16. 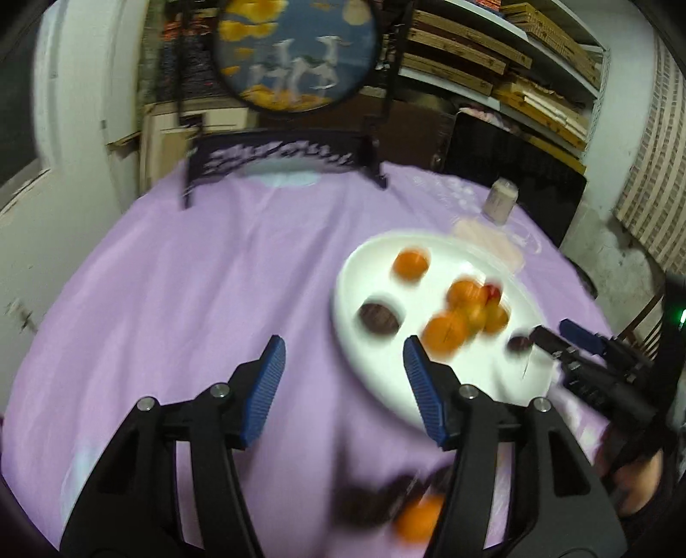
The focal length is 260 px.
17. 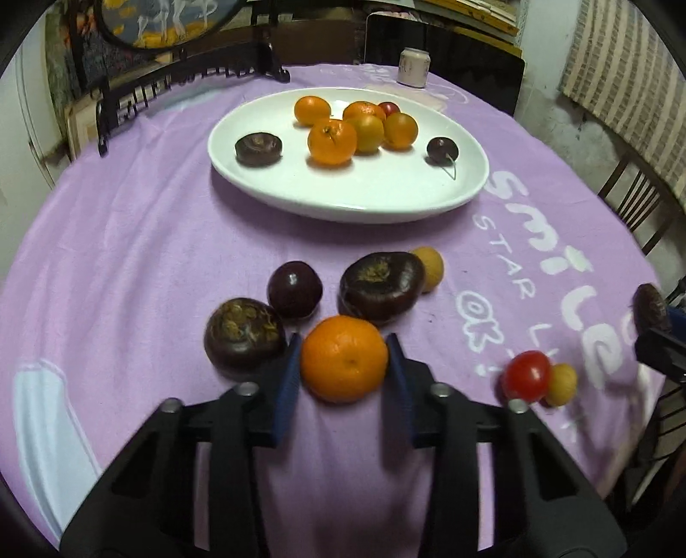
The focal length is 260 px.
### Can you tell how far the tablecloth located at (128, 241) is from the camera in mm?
154 mm

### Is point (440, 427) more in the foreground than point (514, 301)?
yes

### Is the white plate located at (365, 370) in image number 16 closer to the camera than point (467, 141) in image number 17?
yes

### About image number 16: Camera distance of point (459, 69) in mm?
871 mm

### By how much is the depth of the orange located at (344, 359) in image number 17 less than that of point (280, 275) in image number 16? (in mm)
183 mm

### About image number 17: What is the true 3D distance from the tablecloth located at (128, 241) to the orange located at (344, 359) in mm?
185 mm

